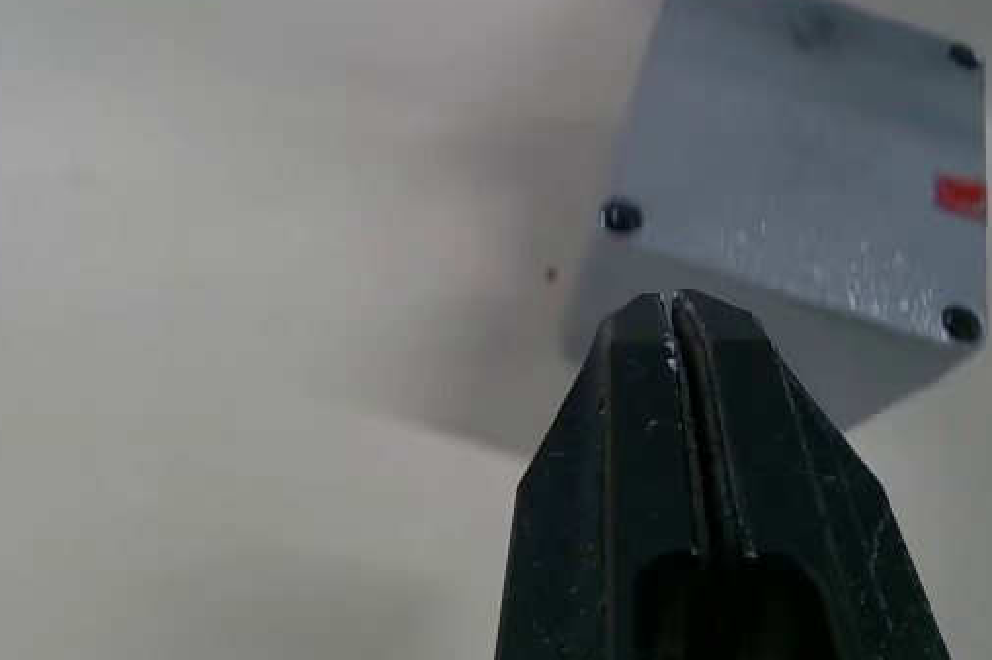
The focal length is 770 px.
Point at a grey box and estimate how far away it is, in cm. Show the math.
Pixel: (801, 168)
Edge pixels: (617, 150), (984, 264)
Apparent size = √((984 - 617)² + (264 - 150)²) = 384 px
Actual size ≈ 7.0 cm
Depth = focal length × actual size / apparent size = 770 × 7.0 / 384 = 14.0 cm
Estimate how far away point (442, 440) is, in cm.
16.0
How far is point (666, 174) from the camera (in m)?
0.135
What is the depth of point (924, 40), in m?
0.158
